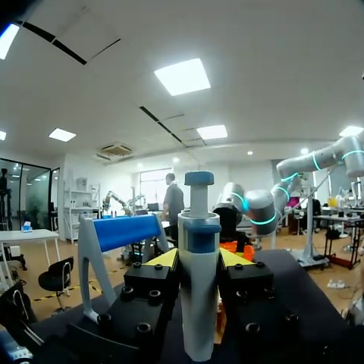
Prompt: If I'm looking through this camera, how far away is the pipette at (x=198, y=295)? Reply in plain English.
Response: The camera is 8 centimetres from the pipette at (x=198, y=295).

Prompt: Depth to point (x=123, y=130), please. Reply in plain English.
Response: I'd say 320 centimetres.

Prompt: Distance of point (x=292, y=154) from the lens? Reply in plain English.
Response: It's about 431 centimetres away.

Prompt: Find the distance between point (x=264, y=220) and the camera. Reply in plain English.
Response: Around 49 centimetres.

Prompt: Estimate how far from the lens point (x=62, y=193) is. Reply in plain English.
Response: I'd say 373 centimetres.

Prompt: From the camera's point of view, how much farther is point (x=77, y=154) than point (x=168, y=76)? Reply in plain English.
Response: About 256 centimetres further away.

